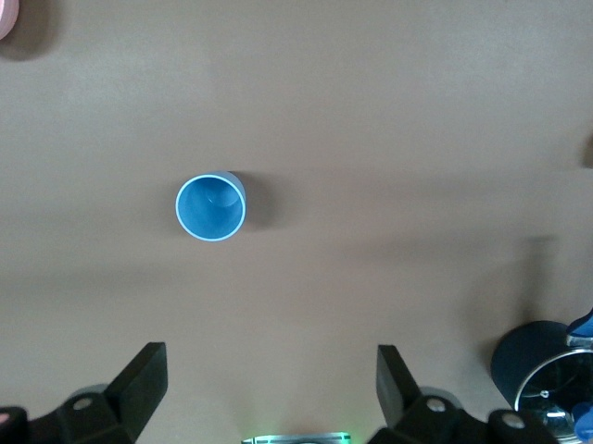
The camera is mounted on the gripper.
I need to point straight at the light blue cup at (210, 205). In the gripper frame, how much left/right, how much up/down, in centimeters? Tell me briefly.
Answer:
Shift 10.6 centimeters to the left and 4.6 centimeters up.
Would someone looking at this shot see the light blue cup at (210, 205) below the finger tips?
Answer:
No.
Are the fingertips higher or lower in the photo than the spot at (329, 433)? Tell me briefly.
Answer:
The fingertips are higher in the photo.
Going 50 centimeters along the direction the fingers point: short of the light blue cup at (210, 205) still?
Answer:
No.
